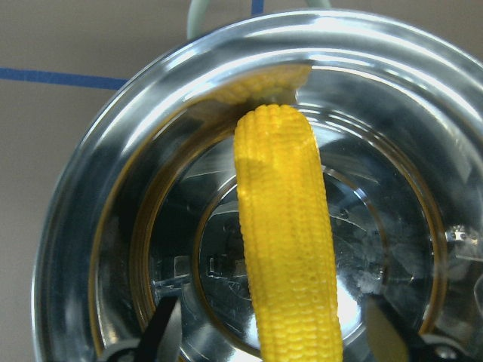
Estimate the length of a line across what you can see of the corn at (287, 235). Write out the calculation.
Physical size ≈ 4.7 cm
Edges: (244, 241), (331, 229)
Apparent size = sqrt((331 - 244)^2 + (241 - 229)^2) = 88 px
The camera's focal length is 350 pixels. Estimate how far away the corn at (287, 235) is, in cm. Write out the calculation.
Distance from the camera = focal length * physical size / apparent size = 350 * 4.7 / 88 = 18.7 cm
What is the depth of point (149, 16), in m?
0.29
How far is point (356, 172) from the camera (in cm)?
24.1
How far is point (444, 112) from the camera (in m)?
0.17
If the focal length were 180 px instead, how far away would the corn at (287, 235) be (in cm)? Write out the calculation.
Distance from the camera = focal length * physical size / apparent size = 180 * 4.7 / 88 = 9.6 cm
